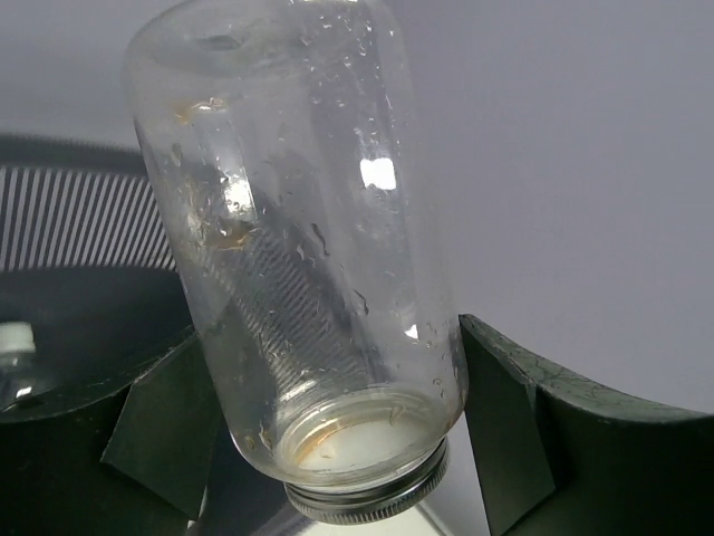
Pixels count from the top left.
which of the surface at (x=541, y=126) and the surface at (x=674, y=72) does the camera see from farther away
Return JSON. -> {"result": "surface at (x=541, y=126)"}
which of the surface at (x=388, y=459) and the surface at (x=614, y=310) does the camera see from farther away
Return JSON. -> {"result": "surface at (x=614, y=310)"}
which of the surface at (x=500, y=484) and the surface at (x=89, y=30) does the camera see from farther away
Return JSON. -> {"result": "surface at (x=89, y=30)"}
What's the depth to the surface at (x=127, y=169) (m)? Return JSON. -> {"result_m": 0.283}
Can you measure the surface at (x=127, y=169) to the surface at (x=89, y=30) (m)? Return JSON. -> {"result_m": 0.126}
